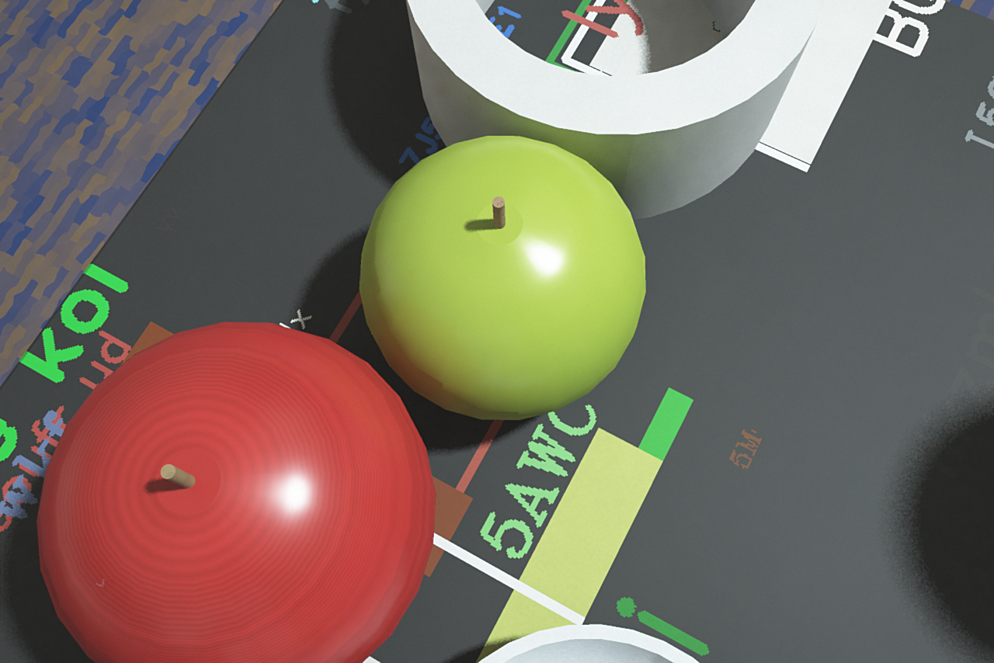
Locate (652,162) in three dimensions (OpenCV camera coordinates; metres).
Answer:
(0.039, -0.042, 0.234)

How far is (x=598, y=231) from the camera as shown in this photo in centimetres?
20.2

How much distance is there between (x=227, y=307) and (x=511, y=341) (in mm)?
100

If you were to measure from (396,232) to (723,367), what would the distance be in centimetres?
9.9

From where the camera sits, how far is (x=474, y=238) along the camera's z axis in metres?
0.197

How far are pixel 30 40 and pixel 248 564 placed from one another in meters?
1.448

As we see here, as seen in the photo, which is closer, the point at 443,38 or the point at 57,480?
the point at 57,480

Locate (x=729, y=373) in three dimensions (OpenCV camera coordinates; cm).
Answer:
(6.2, 1.1, 25.1)

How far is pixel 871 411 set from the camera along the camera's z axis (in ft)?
0.808

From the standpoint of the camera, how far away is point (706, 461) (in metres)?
0.243

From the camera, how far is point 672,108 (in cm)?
22.2

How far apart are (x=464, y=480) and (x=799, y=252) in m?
0.111

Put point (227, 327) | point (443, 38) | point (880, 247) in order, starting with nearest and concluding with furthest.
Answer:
point (227, 327) → point (443, 38) → point (880, 247)

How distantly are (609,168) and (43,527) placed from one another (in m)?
0.149

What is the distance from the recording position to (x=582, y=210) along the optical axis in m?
0.202

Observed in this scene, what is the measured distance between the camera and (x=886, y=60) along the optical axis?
0.918ft

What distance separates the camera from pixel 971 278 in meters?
0.257

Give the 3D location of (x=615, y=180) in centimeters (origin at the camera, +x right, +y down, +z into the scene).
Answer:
(3.0, -3.9, 24.2)

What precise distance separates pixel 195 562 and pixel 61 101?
136.0 cm

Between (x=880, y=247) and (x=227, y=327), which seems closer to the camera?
(x=227, y=327)

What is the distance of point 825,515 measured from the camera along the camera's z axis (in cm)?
23.8

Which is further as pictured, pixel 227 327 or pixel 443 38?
pixel 443 38

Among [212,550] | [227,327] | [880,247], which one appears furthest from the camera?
[880,247]
